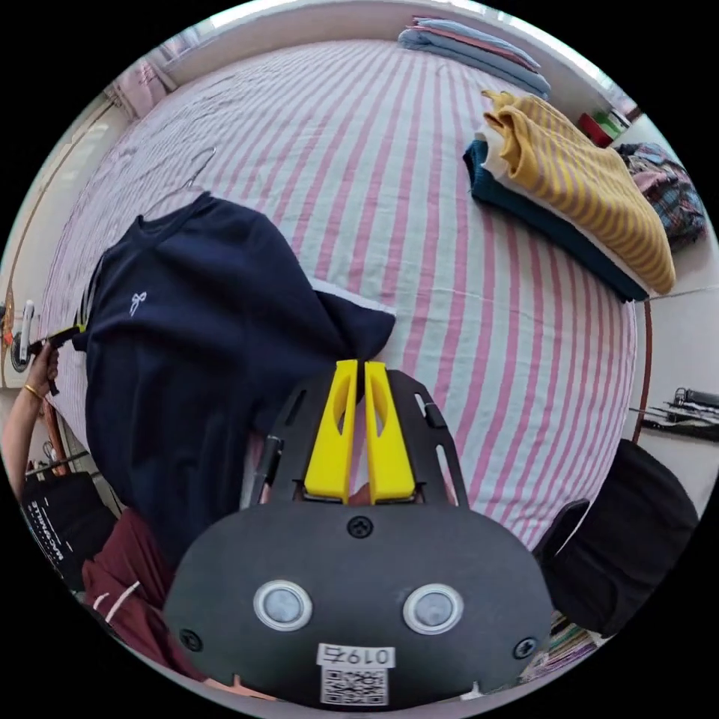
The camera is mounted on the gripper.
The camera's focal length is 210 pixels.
(1) Give the 3D distance separating the spot at (287,181) and the spot at (219,433).
Solution: 32.5 centimetres
(2) From this vantage point, how far off is the spot at (269,240)?
Solution: 18.5 centimetres
(3) Estimate the camera's range to the spot at (425,224).
Solution: 20.2 centimetres
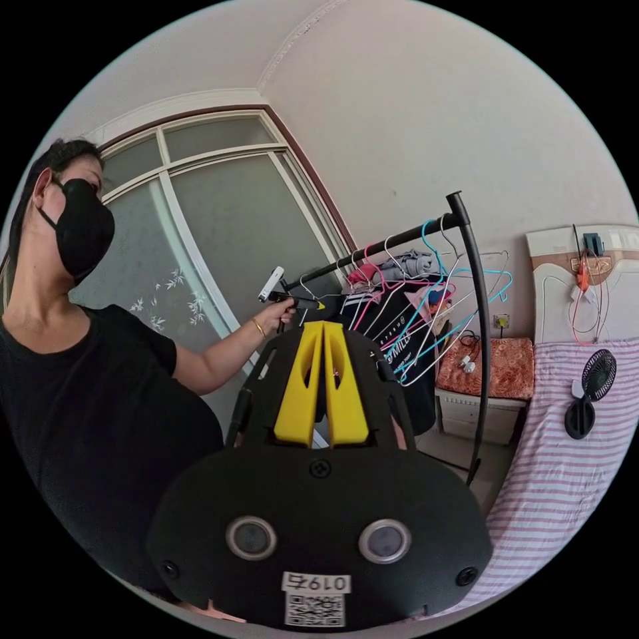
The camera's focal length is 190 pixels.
(4) Give the 3D distance separating the spot at (263,488) and the spot at (282,475).
Solution: 0.7 centimetres
(5) From this vantage point, how far off is the spot at (283,466)?
Solution: 4.4 centimetres
(6) Estimate the camera's range to the spot at (239,456).
Solution: 4.6 centimetres
